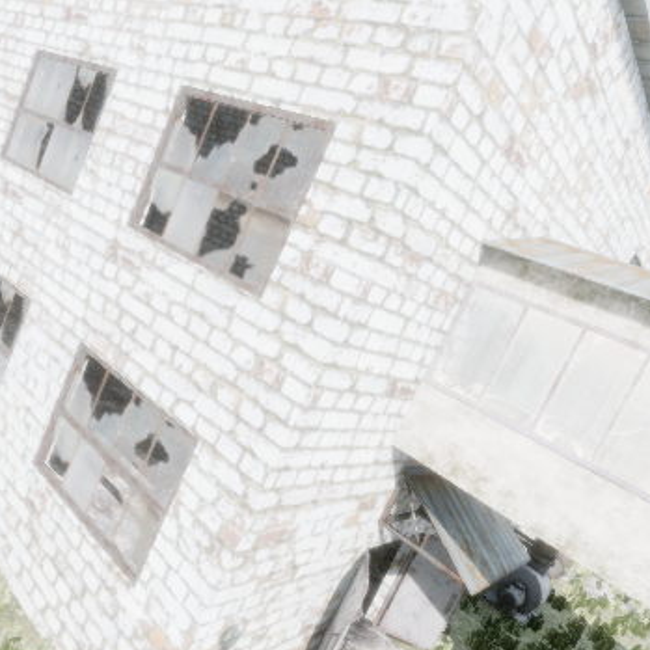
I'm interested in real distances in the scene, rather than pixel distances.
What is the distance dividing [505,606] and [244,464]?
39.5ft

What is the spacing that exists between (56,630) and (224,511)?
140 inches

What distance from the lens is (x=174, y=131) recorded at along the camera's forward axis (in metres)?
8.30

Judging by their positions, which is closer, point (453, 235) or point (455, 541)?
point (453, 235)

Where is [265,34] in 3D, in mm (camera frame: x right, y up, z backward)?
(-783, 3638, -7442)

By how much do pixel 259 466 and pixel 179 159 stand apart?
1784cm

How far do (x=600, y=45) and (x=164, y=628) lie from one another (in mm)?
9196

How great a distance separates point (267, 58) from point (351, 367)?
3.96 meters

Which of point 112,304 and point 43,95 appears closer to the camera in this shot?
point 112,304

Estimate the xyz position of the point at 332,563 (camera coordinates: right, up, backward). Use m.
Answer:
(0.06, -3.49, -8.78)

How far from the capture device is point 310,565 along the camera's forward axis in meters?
8.21

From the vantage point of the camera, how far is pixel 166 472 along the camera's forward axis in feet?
45.4

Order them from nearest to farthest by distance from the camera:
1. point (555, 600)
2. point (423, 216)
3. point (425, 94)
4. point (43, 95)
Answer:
1. point (425, 94)
2. point (423, 216)
3. point (555, 600)
4. point (43, 95)

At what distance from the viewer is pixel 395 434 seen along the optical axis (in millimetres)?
8570

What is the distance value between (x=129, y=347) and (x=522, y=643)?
12.6m

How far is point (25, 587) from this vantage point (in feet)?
27.5

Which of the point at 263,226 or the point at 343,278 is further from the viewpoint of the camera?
the point at 263,226

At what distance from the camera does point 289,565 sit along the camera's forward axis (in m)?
7.72

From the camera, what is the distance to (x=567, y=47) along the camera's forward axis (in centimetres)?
760

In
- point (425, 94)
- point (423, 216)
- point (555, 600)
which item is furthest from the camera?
point (555, 600)

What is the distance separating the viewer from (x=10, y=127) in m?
10.7

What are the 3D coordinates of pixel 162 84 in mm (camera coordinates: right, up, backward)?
(-2370, 3466, -8383)

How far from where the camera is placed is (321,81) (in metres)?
6.86
